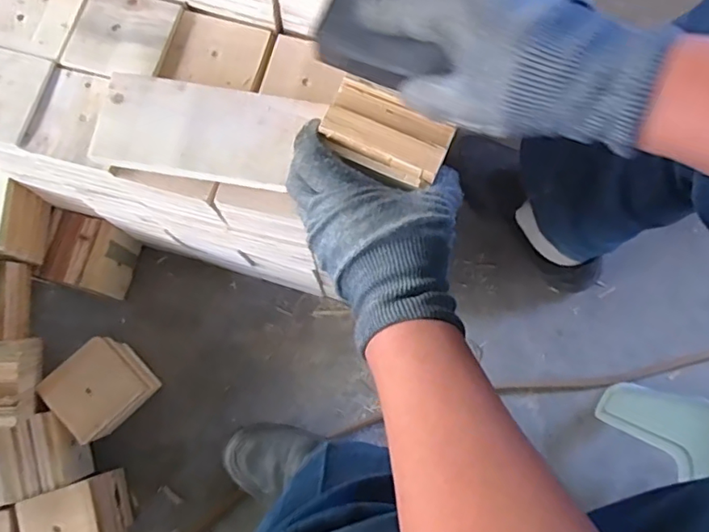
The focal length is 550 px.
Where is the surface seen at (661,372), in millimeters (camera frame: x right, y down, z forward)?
(424, 147, 763)

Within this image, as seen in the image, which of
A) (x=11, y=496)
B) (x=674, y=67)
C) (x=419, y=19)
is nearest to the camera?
(x=674, y=67)

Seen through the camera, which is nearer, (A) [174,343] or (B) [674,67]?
(B) [674,67]

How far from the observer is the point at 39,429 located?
2.220 feet

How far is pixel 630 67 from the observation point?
0.942 feet

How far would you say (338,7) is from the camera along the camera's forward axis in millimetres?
382

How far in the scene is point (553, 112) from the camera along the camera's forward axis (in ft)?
1.01

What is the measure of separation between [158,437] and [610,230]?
24.31 inches

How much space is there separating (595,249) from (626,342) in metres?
0.19

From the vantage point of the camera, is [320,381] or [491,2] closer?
[491,2]

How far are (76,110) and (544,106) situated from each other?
42.8cm

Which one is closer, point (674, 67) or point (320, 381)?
point (674, 67)

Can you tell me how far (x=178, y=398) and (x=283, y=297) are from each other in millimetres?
194

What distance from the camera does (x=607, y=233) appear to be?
24.07 inches

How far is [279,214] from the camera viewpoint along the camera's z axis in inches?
19.54

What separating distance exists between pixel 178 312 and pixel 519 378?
0.48m

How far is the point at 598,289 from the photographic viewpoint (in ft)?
2.58

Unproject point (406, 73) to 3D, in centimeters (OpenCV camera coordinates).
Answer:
(3.5, -13.0, 37.4)

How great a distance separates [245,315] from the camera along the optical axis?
2.552 ft

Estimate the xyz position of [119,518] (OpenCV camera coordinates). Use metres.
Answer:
(-0.294, 0.315, 0.691)

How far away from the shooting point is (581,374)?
75.4cm

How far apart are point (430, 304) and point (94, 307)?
0.60 meters

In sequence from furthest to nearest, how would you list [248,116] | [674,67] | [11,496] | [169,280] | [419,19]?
[169,280] → [11,496] → [248,116] → [419,19] → [674,67]
